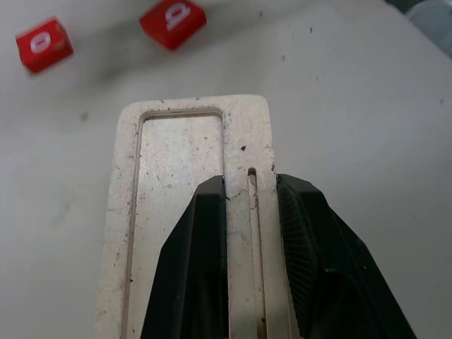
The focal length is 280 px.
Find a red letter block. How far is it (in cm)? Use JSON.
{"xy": [44, 45], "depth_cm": 17.9}
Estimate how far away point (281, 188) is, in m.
0.091
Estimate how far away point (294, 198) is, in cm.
7.5
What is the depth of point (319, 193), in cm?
7.6
